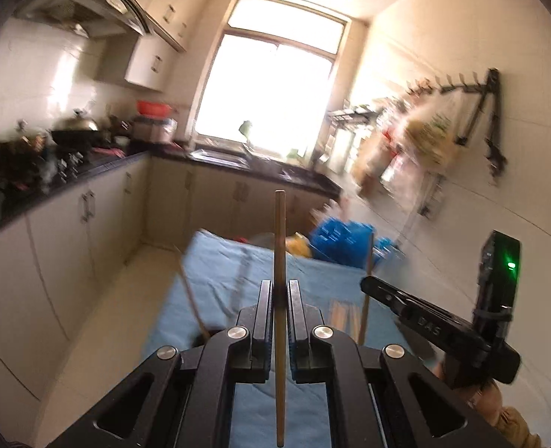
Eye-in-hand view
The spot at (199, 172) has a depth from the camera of 152.7 cm.
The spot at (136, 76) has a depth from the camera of 113.7 cm.
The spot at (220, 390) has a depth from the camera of 5.0 cm.
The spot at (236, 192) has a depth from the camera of 160.7 cm.
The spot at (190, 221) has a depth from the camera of 166.4 cm.
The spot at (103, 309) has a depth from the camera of 98.0 cm.
